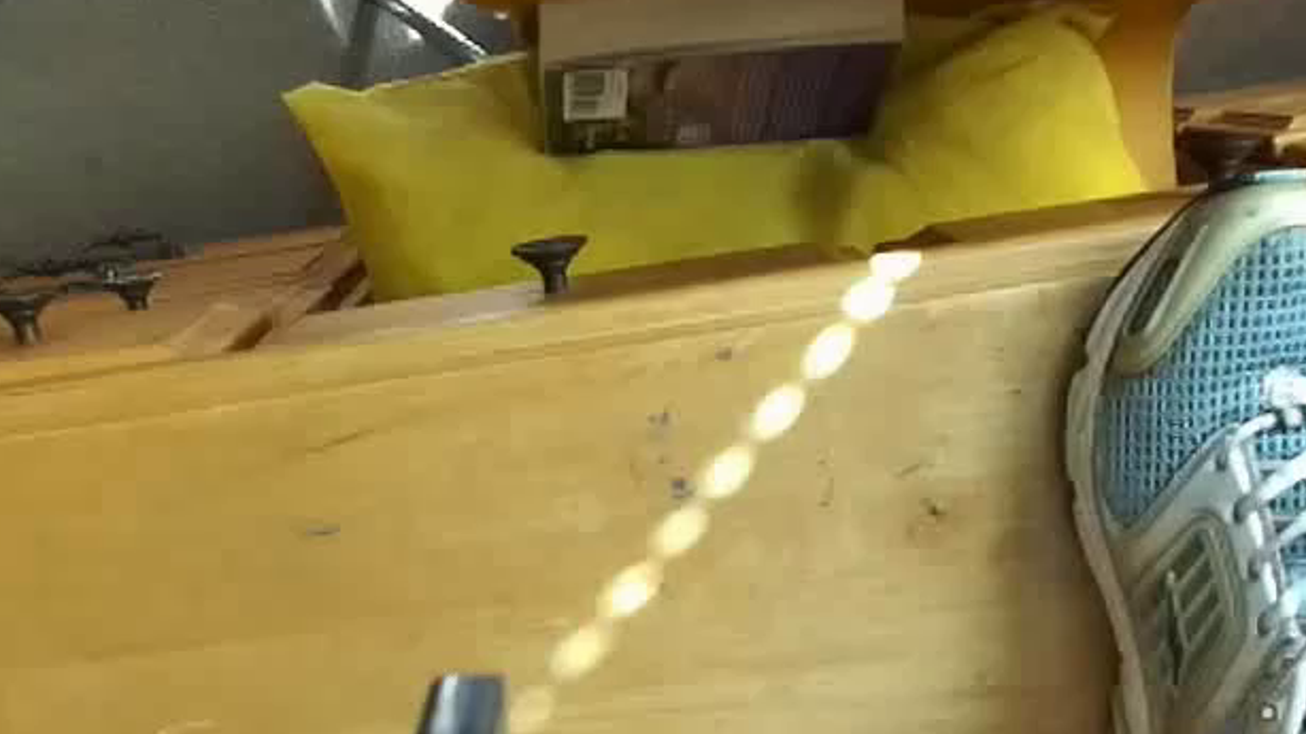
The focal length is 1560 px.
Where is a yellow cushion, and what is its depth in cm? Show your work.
Position in the image: (996, 137)
Endpoints: (337, 189), (1116, 108)
Apparent span = sqrt((1116 - 337)^2 + (189 - 108)^2) = 783 px
True span: about 40.1 cm
Distance from the camera = focal length * true span / apparent span = 1560 * 40.1 / 783 = 79.9 cm
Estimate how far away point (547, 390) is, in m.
0.543
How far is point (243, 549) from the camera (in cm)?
55.9
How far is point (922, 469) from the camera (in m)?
0.554
